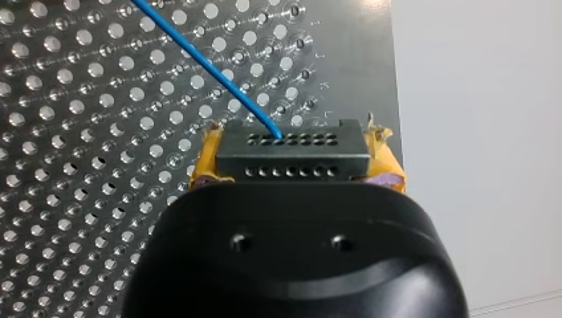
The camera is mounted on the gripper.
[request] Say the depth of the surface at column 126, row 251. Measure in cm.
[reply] The surface at column 126, row 251 sits about 30.3 centimeters away.
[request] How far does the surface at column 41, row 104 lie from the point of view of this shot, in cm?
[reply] I'd estimate 25.9 centimeters.
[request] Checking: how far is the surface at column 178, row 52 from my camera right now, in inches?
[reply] Depth: 10.1 inches.
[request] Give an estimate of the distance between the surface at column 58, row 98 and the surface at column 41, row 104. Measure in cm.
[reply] 1.2 centimeters
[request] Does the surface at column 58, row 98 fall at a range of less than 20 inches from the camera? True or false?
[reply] True.
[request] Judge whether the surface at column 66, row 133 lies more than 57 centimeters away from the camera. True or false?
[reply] False.
